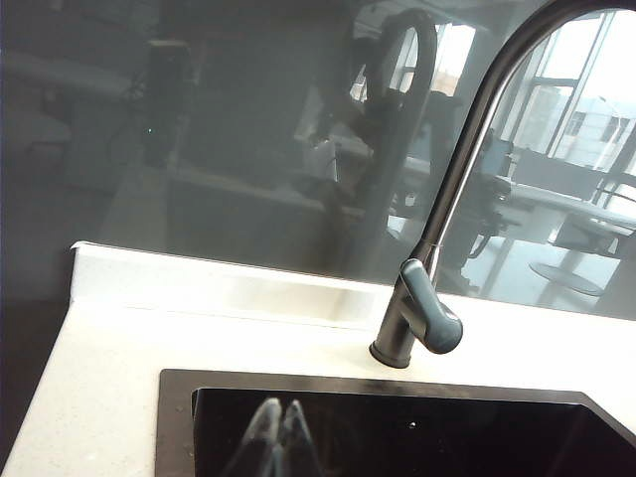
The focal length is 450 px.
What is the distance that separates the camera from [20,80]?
379 millimetres

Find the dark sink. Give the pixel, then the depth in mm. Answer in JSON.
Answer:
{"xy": [417, 428], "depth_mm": 456}

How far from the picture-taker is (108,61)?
15.52 inches

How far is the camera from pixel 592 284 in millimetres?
696

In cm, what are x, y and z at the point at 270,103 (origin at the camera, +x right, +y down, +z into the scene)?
(-5.6, -13.6, 45.1)

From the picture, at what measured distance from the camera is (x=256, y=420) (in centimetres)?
39.5

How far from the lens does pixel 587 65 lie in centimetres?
55.0

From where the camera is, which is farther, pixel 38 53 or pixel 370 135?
pixel 370 135

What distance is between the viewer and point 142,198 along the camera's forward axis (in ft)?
1.46

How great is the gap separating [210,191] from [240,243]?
0.223 feet

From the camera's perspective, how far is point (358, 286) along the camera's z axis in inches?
21.50

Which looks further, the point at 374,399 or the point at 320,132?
the point at 320,132

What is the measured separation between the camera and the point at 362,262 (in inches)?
21.81

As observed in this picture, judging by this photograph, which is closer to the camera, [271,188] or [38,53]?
[38,53]

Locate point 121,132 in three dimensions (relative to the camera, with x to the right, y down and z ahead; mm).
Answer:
(-189, -99, 418)

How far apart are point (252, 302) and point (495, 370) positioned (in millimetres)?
307

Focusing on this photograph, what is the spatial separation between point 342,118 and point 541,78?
0.827 ft

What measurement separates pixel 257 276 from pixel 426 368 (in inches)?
8.52
